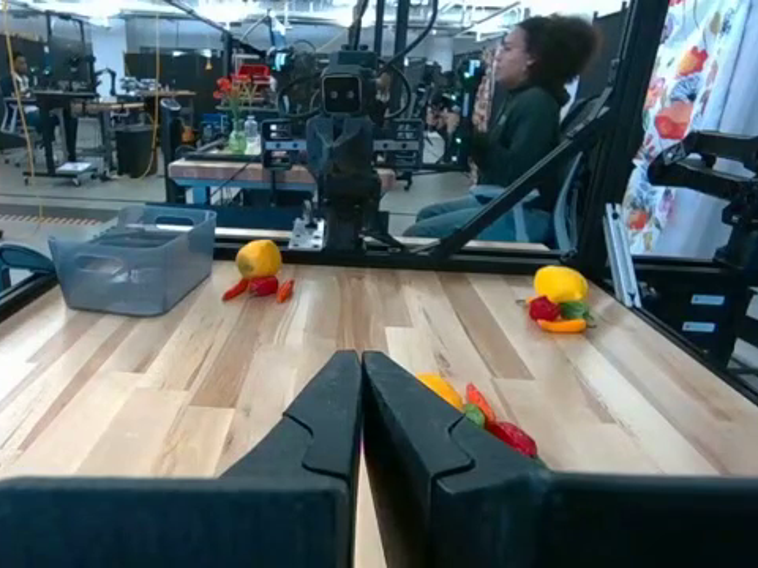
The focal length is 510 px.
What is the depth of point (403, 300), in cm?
64.7
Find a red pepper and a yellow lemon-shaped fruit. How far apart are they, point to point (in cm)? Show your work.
Red pepper: pixel (262, 286), depth ≈ 64.4 cm
Yellow lemon-shaped fruit: pixel (561, 284), depth ≈ 61.9 cm
Gap across the image ≈ 36.5 cm
Depth gap = 64.4 − 61.9 = 2.5 cm
Straight-line distance = √(gap across the image² + depth gap²) = √(36.5² + 2.5²) = 36.6 cm
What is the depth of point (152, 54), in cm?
476.6
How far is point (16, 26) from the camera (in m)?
4.58
